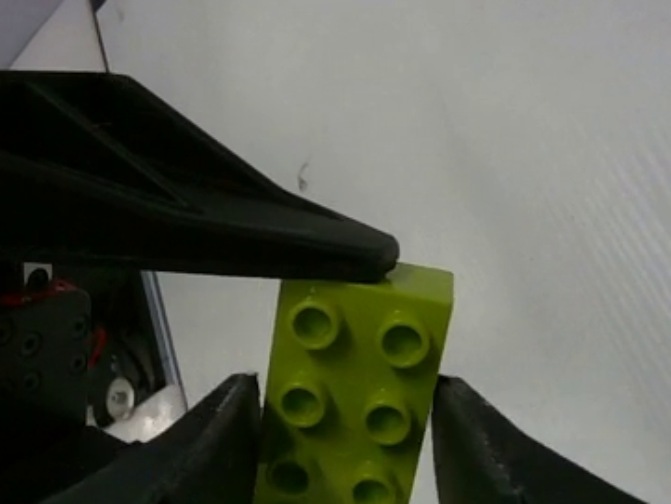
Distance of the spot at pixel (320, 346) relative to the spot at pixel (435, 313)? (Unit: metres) 0.021
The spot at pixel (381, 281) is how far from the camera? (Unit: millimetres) 135
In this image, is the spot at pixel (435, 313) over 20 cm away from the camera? no
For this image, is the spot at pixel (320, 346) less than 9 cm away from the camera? no
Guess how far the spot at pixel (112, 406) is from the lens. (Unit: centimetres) 50.0
